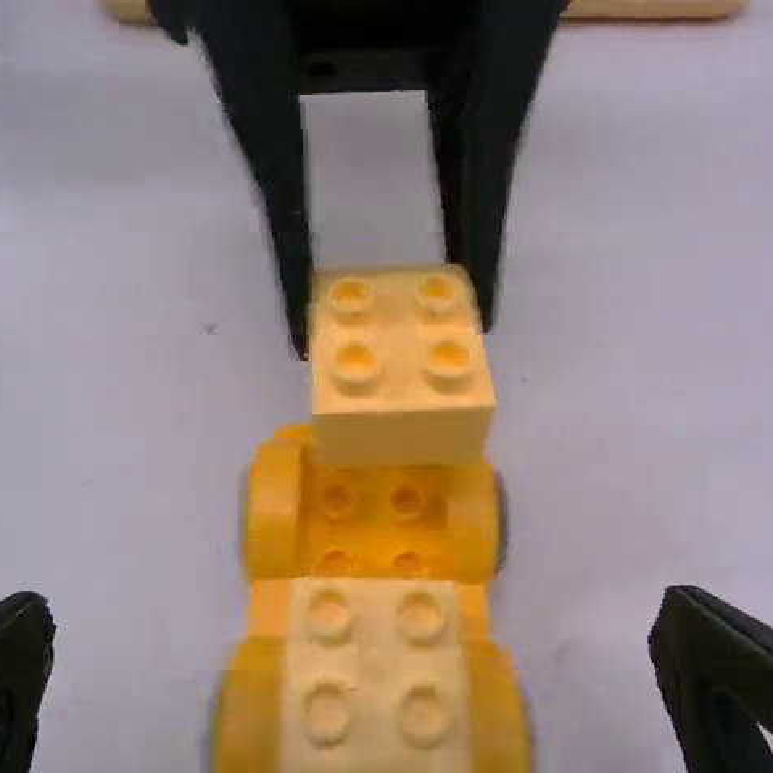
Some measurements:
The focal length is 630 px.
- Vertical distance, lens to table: 15.6 cm
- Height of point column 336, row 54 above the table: 8.4 cm
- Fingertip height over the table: 5.9 cm
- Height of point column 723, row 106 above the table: 0.0 cm
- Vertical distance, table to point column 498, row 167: 8.6 cm
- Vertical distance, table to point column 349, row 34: 8.8 cm
